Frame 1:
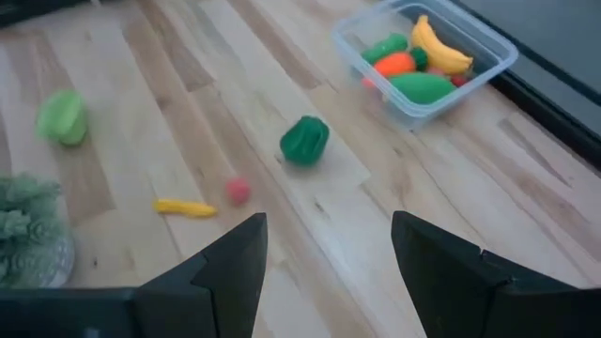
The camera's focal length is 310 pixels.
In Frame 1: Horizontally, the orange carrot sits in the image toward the right.
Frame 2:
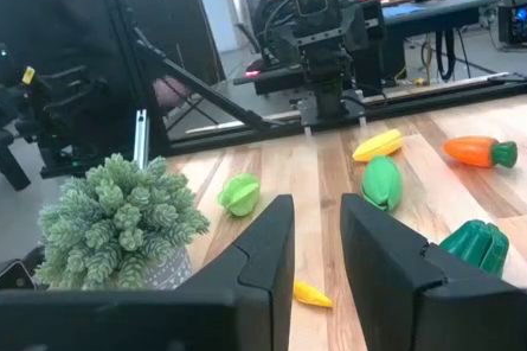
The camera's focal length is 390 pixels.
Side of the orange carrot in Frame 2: right.
